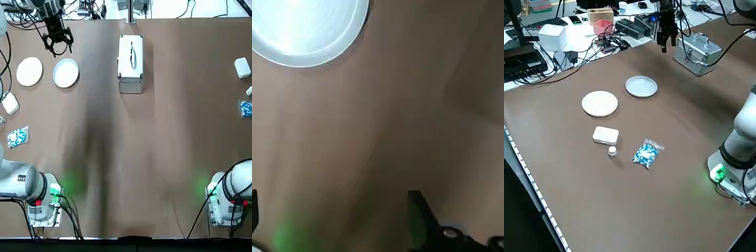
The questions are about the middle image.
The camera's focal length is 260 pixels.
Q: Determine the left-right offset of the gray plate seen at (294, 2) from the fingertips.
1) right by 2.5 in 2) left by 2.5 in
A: 2
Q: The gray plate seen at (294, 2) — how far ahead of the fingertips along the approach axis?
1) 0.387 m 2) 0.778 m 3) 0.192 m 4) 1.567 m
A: 3
